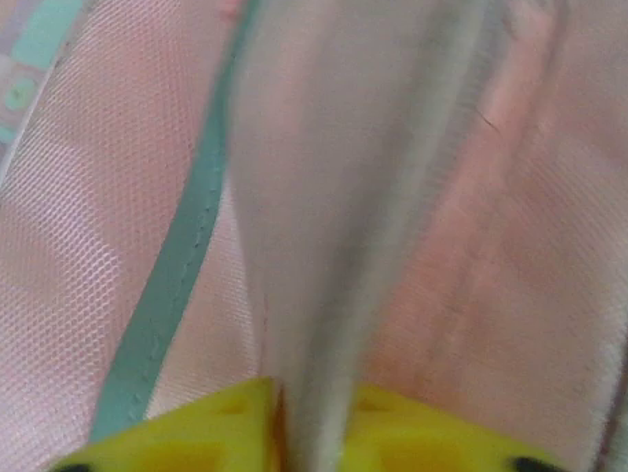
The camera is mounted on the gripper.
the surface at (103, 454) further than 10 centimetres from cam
No
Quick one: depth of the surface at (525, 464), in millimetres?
~65 millimetres
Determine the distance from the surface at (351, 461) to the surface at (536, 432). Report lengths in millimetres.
~43 millimetres
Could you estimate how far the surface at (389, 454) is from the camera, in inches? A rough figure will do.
~3 inches
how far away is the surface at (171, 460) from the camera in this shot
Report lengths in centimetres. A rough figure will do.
~7 centimetres
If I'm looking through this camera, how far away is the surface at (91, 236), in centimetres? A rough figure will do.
~14 centimetres
